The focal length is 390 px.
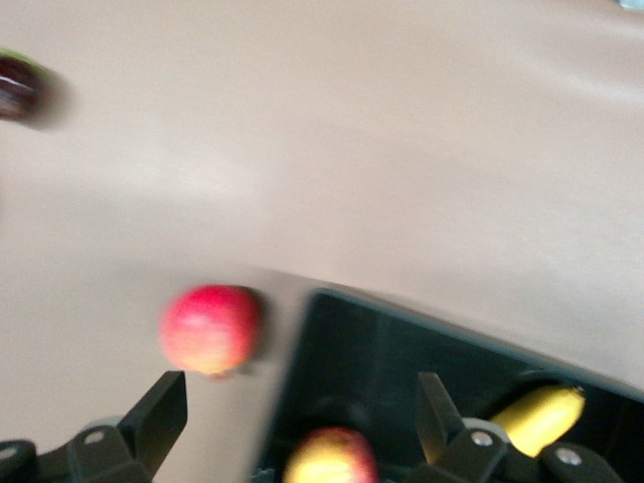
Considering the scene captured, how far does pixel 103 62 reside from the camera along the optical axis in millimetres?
388

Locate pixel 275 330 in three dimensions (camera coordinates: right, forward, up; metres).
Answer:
(-0.049, 0.385, -0.084)

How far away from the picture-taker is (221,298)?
1.083 ft

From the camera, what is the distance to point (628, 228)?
35.3cm

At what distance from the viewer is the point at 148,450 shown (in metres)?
0.120

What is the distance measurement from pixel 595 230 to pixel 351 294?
0.760ft

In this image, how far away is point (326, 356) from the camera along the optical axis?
0.380 metres

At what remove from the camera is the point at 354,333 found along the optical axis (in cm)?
37.7

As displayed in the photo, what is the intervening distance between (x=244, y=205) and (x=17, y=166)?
0.804 ft

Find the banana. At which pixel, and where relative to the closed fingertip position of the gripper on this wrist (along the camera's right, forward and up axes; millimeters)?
(541, 417), offset (194, 164, -83)

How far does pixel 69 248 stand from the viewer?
401 mm

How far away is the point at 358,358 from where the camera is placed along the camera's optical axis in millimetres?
378

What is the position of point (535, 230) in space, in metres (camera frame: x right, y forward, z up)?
(0.195, 0.360, 0.014)

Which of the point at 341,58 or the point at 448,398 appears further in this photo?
the point at 341,58

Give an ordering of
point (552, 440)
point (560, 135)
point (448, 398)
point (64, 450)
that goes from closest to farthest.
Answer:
point (64, 450)
point (448, 398)
point (552, 440)
point (560, 135)

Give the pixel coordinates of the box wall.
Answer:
[301, 351]

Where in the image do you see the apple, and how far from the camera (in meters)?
(332,457), 0.323 meters

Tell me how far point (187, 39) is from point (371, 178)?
22.6 cm

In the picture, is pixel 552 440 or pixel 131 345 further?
pixel 131 345

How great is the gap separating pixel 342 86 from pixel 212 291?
22.4cm
